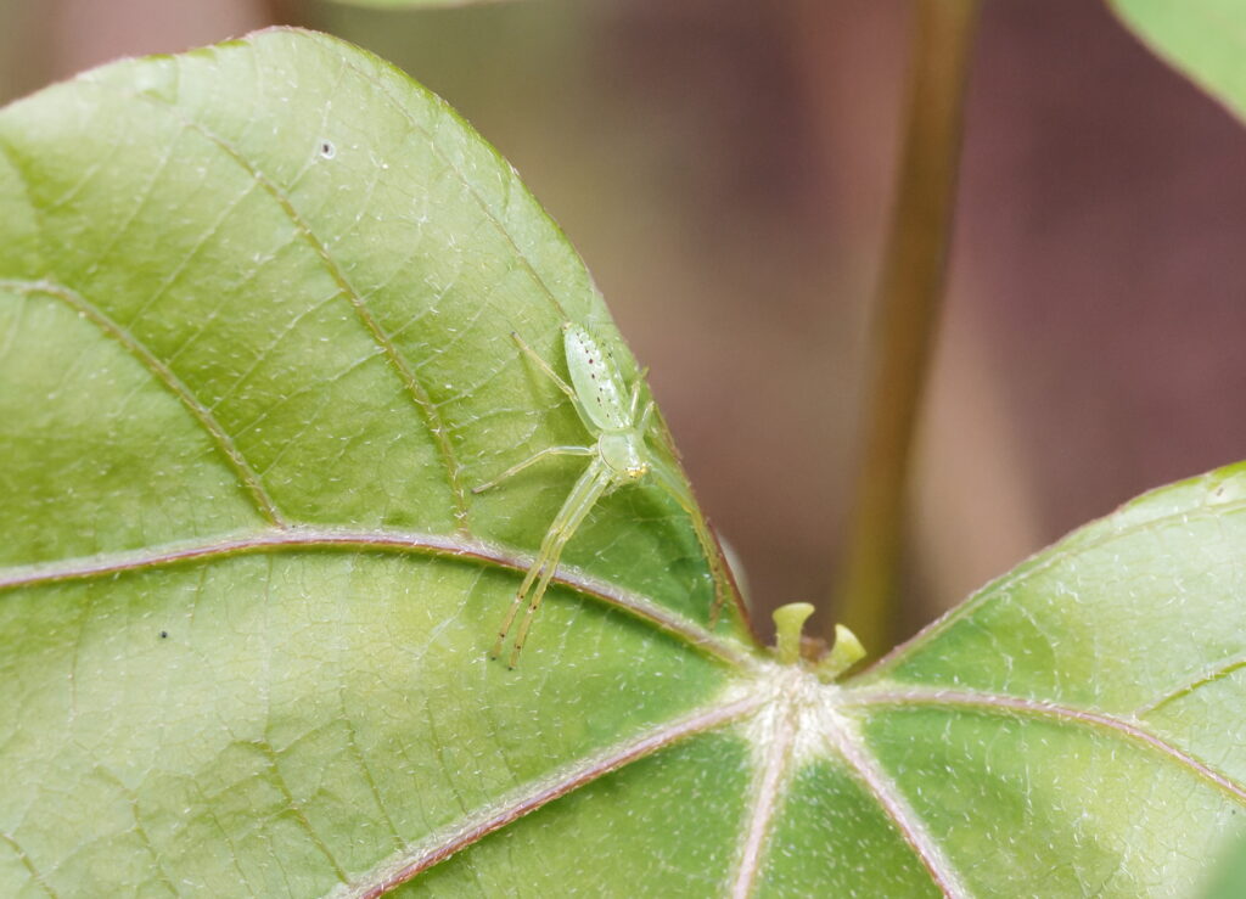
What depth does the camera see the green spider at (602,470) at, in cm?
It's 8.0 centimetres away.
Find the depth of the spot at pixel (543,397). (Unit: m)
Its depth is about 0.079 metres.
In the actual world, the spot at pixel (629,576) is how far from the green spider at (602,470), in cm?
~0.5 centimetres
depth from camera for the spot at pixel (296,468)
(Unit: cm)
Estimated at 7.5 centimetres.
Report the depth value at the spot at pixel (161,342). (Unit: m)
Around 0.072 metres.
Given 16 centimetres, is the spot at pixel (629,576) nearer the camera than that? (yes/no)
Yes
